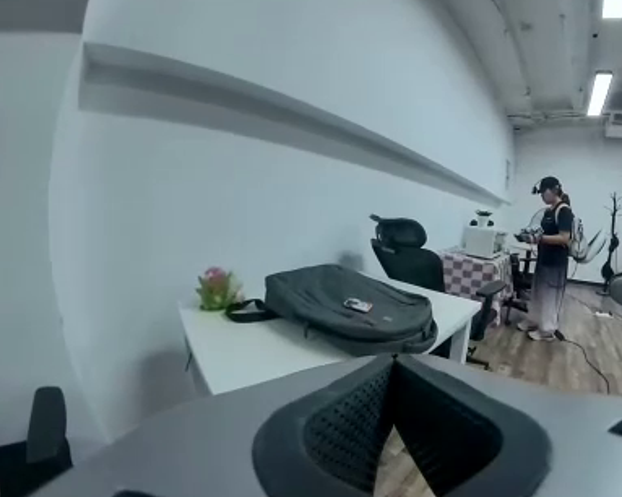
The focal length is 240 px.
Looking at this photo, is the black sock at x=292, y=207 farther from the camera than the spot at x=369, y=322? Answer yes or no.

not in the image

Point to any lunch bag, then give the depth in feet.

no lunch bag in view

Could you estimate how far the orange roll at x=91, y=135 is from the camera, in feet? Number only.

orange roll not visible

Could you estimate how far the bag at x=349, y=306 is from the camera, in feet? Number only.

2.1

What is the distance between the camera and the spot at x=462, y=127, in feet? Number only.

6.1

